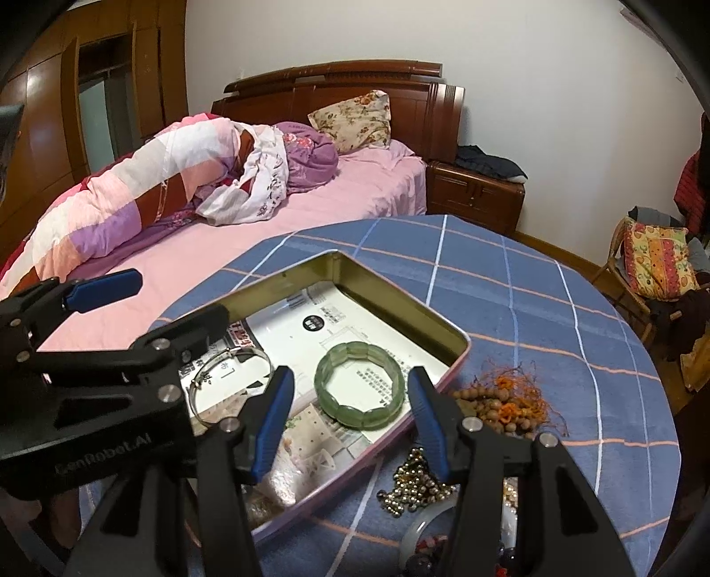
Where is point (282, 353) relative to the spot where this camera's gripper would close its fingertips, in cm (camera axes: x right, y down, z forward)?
(-5.1, 0.3, 7.9)

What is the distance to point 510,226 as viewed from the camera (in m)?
1.185

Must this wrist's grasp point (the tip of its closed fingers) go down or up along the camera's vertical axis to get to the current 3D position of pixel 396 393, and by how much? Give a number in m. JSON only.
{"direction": "down", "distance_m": 0.024}

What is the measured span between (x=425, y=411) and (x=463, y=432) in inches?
0.80

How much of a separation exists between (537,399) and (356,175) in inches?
42.33

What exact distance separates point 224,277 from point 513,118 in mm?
1749

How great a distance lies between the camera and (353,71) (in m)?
1.214

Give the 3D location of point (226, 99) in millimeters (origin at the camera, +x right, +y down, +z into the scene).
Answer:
(-998, -1713, 1639)

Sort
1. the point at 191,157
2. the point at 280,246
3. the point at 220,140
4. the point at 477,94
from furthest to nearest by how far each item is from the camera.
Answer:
the point at 477,94, the point at 220,140, the point at 191,157, the point at 280,246

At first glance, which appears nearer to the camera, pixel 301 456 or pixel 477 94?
pixel 301 456

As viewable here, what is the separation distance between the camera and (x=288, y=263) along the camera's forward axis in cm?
29.0

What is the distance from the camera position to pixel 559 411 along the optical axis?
0.520 ft

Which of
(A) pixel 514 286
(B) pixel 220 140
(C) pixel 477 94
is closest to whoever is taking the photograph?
(A) pixel 514 286

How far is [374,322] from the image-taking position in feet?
0.757

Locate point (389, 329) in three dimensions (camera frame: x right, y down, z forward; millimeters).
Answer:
(35, 22, 222)

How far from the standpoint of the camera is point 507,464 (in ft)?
0.199

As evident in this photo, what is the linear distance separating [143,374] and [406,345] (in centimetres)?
18.0

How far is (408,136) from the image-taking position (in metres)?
1.279

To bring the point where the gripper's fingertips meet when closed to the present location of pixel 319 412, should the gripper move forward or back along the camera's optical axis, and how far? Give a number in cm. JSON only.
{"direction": "forward", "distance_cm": 4.4}

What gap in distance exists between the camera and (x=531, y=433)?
148 millimetres

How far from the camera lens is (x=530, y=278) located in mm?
280

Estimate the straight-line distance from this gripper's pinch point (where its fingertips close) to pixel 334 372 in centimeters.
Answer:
7.0

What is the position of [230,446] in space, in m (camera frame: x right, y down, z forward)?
(-0.034, 0.042, 0.067)

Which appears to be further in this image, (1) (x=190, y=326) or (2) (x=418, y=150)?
(2) (x=418, y=150)

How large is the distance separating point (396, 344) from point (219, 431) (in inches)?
6.35

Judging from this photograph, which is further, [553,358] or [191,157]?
[191,157]

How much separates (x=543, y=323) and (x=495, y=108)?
1.618 meters
